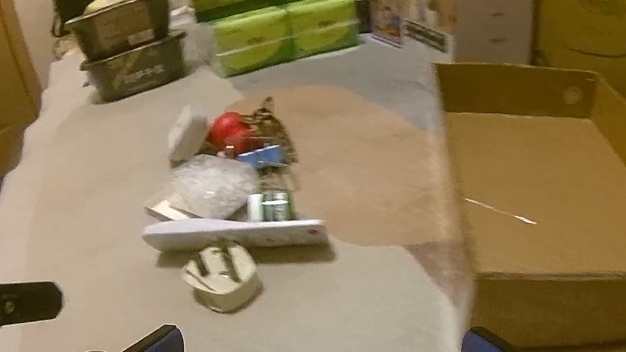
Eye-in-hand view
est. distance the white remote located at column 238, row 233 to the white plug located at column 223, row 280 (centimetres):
4.3
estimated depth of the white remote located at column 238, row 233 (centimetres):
31.5
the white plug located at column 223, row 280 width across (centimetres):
4.8
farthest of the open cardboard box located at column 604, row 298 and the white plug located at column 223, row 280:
white plug
